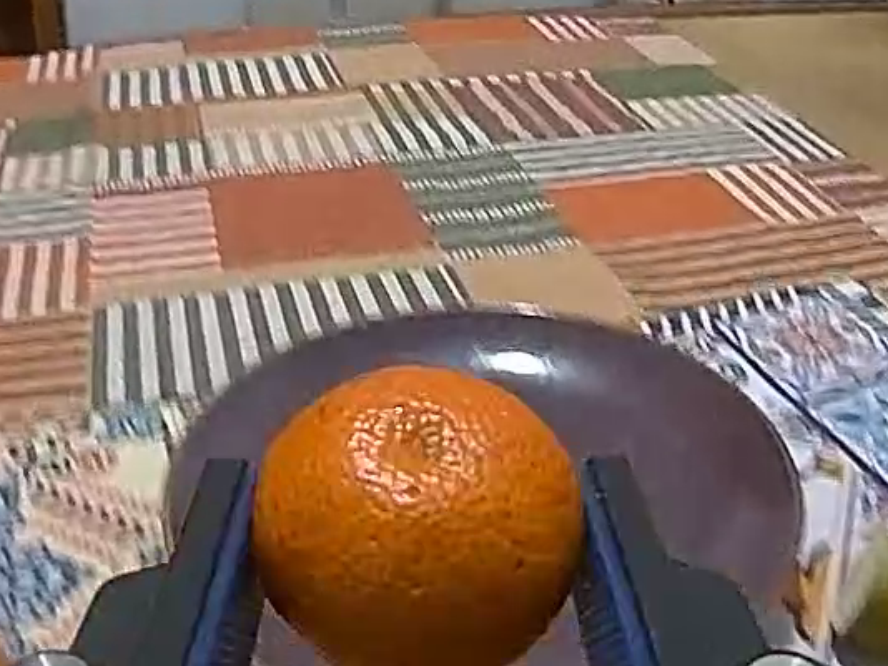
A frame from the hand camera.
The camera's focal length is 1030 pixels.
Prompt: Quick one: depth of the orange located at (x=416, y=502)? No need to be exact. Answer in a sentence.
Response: I'd say 10 cm.

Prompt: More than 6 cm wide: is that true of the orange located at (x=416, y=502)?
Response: no

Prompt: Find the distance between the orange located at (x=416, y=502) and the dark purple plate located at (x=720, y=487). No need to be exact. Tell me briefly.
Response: Estimated: 24 cm.

